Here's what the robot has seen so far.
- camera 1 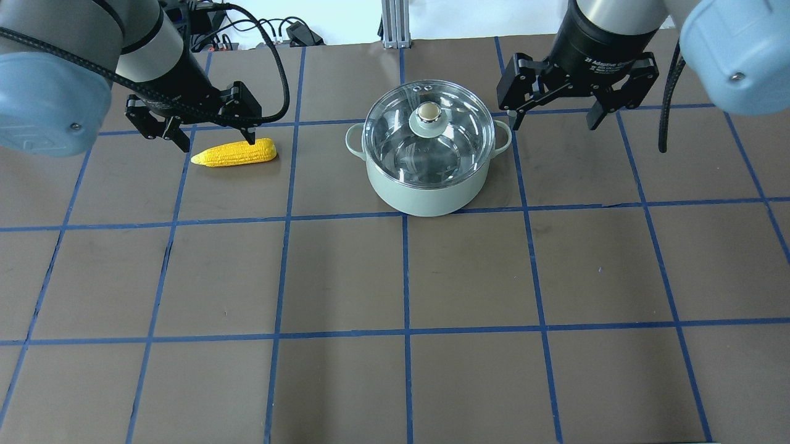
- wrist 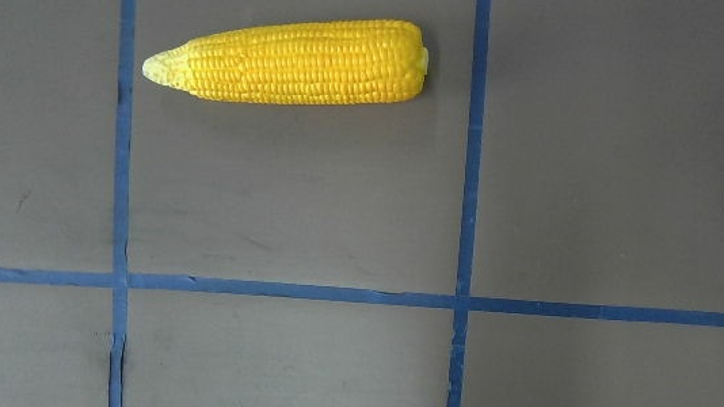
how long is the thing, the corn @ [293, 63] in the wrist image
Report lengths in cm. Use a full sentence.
Measured end to end, the corn @ [293, 63] in the wrist image is approximately 18.4 cm.

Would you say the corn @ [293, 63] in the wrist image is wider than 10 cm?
no

